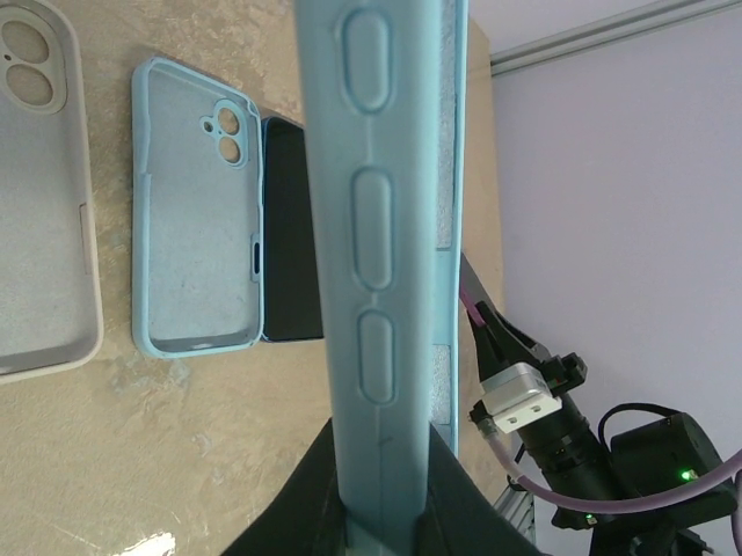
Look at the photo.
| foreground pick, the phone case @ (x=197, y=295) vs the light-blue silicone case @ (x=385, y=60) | The light-blue silicone case |
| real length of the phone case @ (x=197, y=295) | 5.9 inches |
